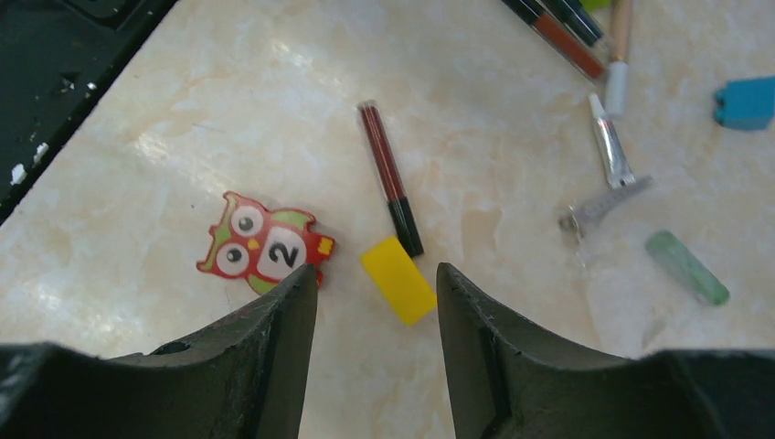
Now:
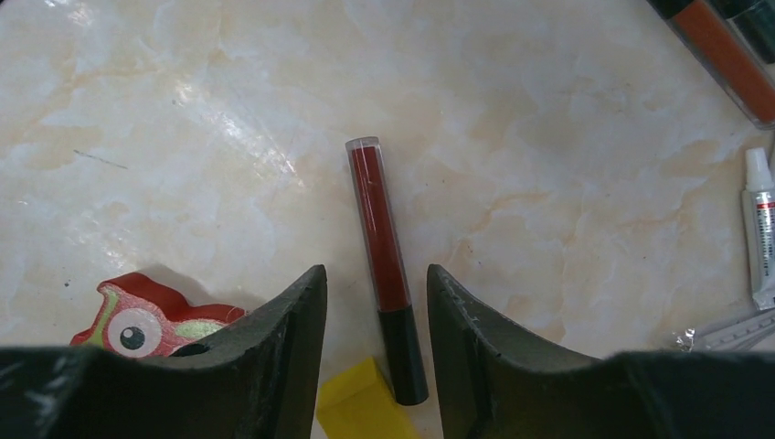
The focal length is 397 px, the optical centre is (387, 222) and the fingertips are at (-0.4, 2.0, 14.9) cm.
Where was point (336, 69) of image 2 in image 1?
[345, 66]
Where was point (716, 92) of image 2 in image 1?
[566, 66]
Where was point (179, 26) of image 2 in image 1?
[251, 47]
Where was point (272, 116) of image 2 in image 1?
[310, 95]
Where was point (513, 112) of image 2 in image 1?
[451, 83]
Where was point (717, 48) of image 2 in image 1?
[561, 38]
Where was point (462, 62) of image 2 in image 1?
[418, 57]
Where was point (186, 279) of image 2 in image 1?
[266, 197]
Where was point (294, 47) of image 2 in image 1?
[320, 54]
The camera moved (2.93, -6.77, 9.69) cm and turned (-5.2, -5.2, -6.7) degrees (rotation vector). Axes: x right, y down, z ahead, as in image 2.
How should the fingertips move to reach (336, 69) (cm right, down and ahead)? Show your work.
Same point in image 1: (345, 66)
Lens distortion: small
Without the rotation = (345, 66) rotated by (5.2, 5.2, 6.7) degrees = (401, 22)
Parallax in x = 401 − 336 = 65 px
Pixels from centre = 401 − 387 = 14 px
Depth = (focal length × move right − pixels from centre × move ahead) ÷ parallax = (397 × 2.93 − 14 × 9.69) ÷ 65 = (1163.21 − 135.66) ÷ 65 = 1027.55 ÷ 65 = 15.8 cm
Right of the camera = (x − centre x) × depth ÷ focal length = (336 − 387) × 15.8 ÷ 397 = -2.0 cm
Down from the camera = (y − centre y) × depth ÷ focal length = (69 − 222) × 15.8 ÷ 397 = -6.1 cm
From the fingertips = (right, down, depth) − fingertips = (-2.0, -6.1, 15.8) − (-0.4, 2.0, 14.9) = (-1.6, -8.1, 0.9) cm
Between the fingers? no
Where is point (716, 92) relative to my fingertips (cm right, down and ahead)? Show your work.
Same point in image 1: (566, 66)
Lens distortion: small
Without the rotation = (566, 66) rotated by (5.2, 5.2, 6.7) degrees = (641, 40)
Parallax in x = 641 − 716 = -75 px
Pixels from centre = 641 − 387 = 254 px
Depth = (focal length × move right − pixels from centre × move ahead) ÷ parallax = (397 × 2.93 − 254 × 9.69) ÷ (-75) = (1163.21 − 2461.26) ÷ (-75) = -1298.05 ÷ (-75) = 17.3 cm
Right of the camera ≈ 14.5 cm
Down from the camera ≈ -5.7 cm
From the fingertips = (right, down, depth) − fingertips = (14.5, -5.7, 17.3) − (-0.4, 2.0, 14.9) = (14.9, -7.7, 2.4) cm
Between the fingers? no
